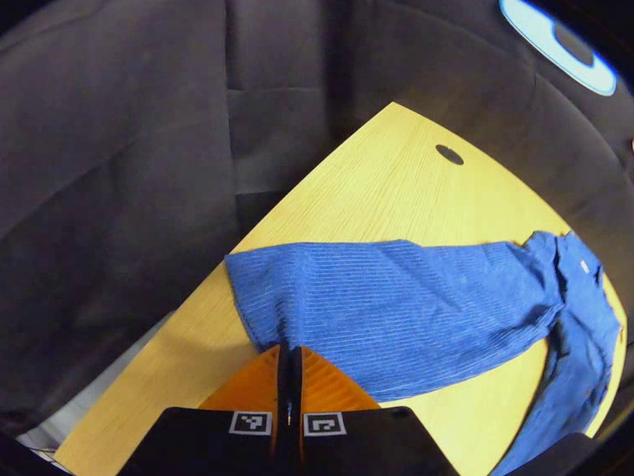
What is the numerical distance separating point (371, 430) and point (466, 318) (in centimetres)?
16.1

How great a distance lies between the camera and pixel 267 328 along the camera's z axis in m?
0.144

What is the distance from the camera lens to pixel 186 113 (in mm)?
370

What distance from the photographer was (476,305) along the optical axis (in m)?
0.193

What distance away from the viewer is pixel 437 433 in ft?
0.392

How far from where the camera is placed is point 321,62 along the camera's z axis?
461 millimetres

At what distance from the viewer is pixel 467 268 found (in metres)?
0.221

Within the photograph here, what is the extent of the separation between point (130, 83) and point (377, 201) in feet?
1.266

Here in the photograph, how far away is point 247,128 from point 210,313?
0.515m

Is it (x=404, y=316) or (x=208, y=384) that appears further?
(x=404, y=316)

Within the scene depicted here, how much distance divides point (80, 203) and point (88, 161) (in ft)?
0.269

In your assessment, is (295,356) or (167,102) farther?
(167,102)

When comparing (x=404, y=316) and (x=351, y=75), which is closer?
(x=404, y=316)

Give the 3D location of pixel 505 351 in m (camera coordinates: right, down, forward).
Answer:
(0.159, 0.098, 0.159)

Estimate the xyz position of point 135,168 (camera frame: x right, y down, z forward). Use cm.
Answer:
(-29.5, -14.0, 35.5)

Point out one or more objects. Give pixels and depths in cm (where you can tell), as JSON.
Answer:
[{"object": "sleeve", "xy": [567, 393]}, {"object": "light wooden counter", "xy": [371, 193], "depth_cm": 25.7}, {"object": "blue garment", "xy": [396, 318], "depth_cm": 16.7}]

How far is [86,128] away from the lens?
0.778 ft

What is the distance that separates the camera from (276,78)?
46.1 centimetres
